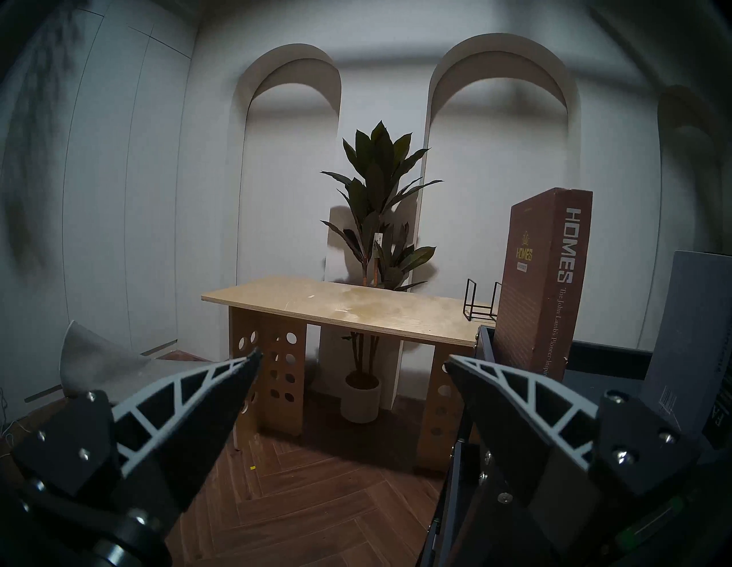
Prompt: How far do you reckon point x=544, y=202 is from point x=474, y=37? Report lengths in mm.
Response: Around 1620 millimeters, point to point.

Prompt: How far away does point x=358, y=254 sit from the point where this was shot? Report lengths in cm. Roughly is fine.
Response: 147 centimeters or so.

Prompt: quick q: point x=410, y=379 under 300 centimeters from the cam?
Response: Yes

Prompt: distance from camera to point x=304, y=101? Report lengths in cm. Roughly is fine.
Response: 173 centimeters.

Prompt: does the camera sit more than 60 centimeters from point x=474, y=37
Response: Yes

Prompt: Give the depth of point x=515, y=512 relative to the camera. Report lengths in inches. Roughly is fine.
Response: Somewhere near 7 inches.

